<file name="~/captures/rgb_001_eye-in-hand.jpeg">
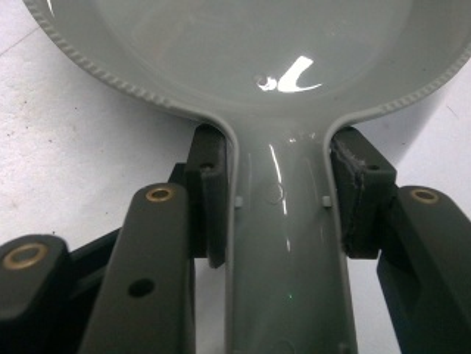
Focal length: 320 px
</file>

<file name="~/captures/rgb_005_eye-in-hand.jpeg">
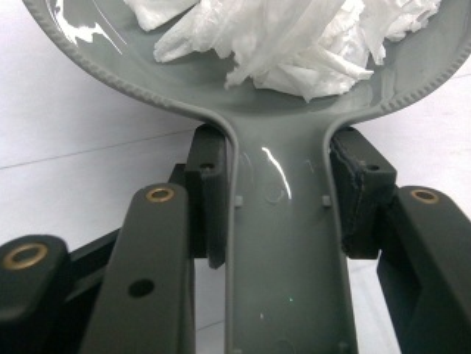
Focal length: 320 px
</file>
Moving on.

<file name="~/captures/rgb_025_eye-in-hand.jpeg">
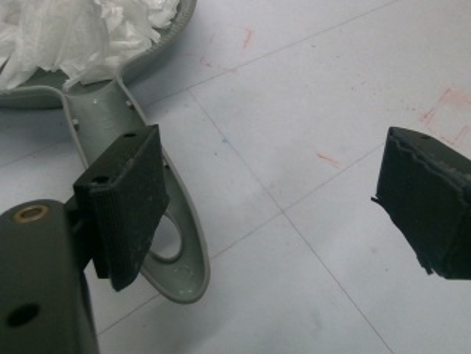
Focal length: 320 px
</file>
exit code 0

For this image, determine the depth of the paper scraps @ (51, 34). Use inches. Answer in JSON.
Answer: {"answer_in": 6.6}
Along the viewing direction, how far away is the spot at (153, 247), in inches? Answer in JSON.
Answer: {"answer_in": 5.7}
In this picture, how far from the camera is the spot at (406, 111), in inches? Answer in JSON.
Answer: {"answer_in": 7.7}
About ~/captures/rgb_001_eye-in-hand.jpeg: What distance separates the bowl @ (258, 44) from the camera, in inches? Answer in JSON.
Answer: {"answer_in": 5.0}
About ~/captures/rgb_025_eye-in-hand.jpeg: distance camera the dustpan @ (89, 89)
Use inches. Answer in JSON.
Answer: {"answer_in": 6.8}
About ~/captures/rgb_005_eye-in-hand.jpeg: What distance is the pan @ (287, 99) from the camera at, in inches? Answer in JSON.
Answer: {"answer_in": 4.6}
